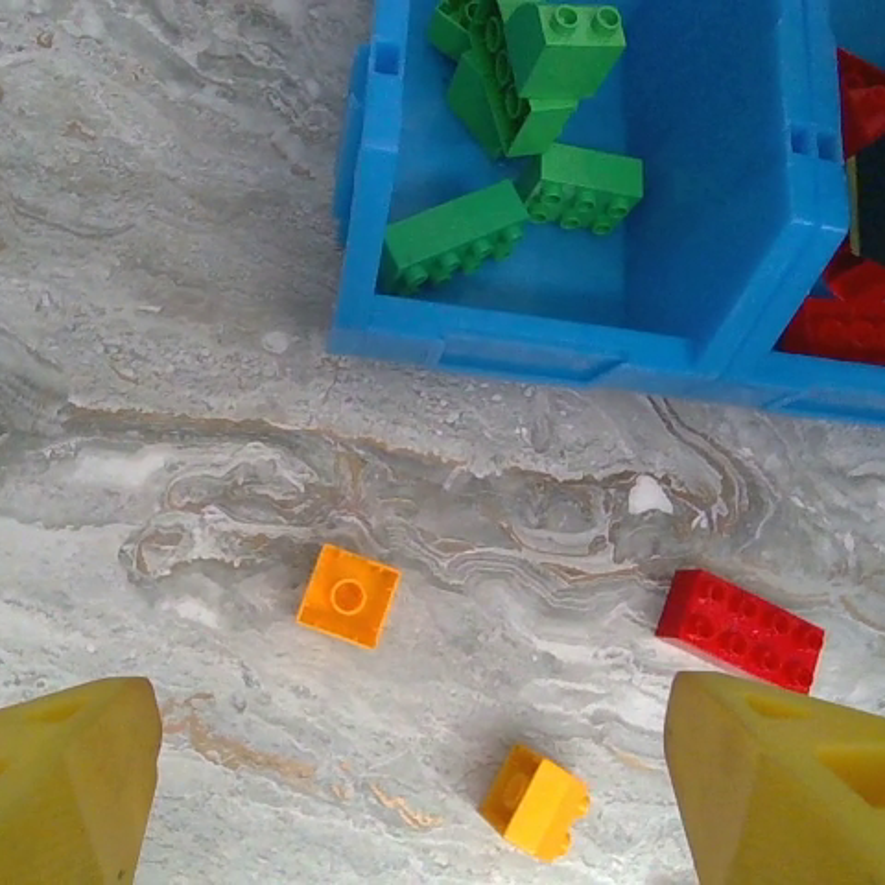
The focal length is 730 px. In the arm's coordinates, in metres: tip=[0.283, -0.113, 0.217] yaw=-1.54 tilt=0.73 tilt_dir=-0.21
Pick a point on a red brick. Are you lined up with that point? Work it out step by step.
Red brick: pixel (738, 629)
Going straight down, the gripper lands at: (308, 660)
Gap right in the picture: about 0.177 m
Gap up in the picture: about 0.011 m
Picture right, in the arm's axes = (cos(yaw), sin(yaw)) = (cos(-1.54), sin(-1.54)) = (0.031, -1.000)
Picture up, in the arm's axes = (-sin(yaw), cos(yaw)) = (1.000, 0.031)
Move = gap right * picture right + gap up * picture up = 0.177 * (0.031, -1.000) + 0.011 * (1.000, 0.031) = (0.016, -0.177) m
Goal = tip + move = (0.283, -0.113) + (0.016, -0.177) = (0.299, -0.290) m
Distance to move = sqrt(0.016^2 + (-0.177)^2) = 0.178 m
Lined up (within 0.02 m)? 0.178 >= 0.02, so no
